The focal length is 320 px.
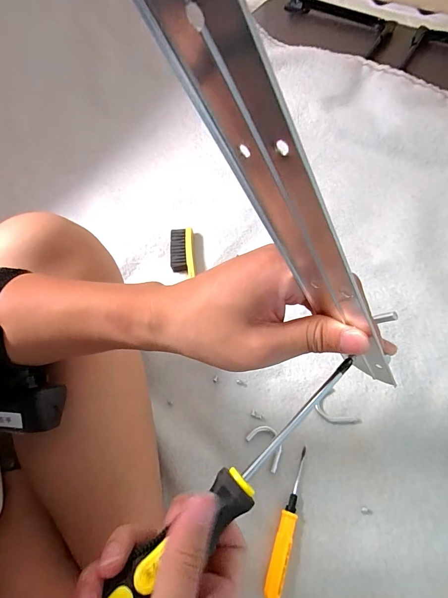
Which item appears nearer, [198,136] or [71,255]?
[71,255]

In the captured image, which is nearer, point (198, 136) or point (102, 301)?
point (102, 301)

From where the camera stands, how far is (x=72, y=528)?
260 millimetres

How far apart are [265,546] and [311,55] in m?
0.80

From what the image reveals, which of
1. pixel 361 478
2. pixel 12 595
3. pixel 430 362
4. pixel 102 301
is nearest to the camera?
pixel 102 301

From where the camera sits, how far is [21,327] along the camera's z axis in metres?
0.21

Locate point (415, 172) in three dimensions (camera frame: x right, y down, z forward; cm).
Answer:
(32.0, -21.2, 54.3)

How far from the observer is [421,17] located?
0.79 m

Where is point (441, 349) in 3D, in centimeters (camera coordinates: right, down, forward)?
(26.2, 6.1, 39.1)

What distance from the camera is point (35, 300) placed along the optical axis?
20.8 centimetres

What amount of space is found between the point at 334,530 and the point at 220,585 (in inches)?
7.37

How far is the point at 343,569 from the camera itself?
0.29m

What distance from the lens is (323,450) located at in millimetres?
340

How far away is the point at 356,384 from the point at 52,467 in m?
0.32

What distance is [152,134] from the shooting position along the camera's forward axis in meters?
0.59

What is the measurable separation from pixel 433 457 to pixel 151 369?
0.31 m

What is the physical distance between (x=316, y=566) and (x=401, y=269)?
0.35m

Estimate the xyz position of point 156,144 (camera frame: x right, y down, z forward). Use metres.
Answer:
(-0.118, -0.273, 0.572)

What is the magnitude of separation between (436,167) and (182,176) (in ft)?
1.38

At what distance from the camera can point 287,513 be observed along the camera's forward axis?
0.31 metres

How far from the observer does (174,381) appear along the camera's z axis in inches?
15.00

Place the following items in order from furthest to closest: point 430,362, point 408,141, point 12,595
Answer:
point 408,141
point 430,362
point 12,595
